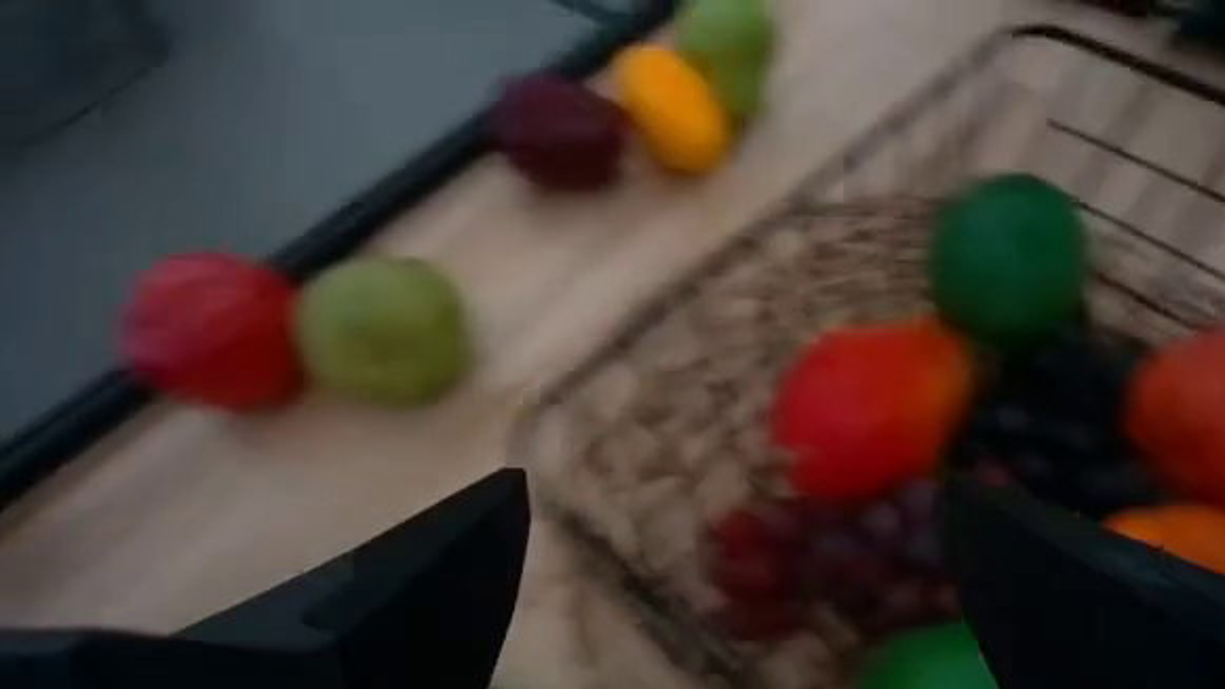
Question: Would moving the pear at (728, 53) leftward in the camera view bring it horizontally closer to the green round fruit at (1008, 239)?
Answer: No.

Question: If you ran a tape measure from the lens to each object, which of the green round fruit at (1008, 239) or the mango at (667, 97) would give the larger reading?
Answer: The mango.

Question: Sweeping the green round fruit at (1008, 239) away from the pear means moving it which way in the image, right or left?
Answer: Right.

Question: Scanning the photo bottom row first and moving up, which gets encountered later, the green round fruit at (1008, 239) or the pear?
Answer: The pear.

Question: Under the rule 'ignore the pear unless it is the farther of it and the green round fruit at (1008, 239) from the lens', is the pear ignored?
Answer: No.

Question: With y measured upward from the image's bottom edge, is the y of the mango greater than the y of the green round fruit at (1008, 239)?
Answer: Yes.

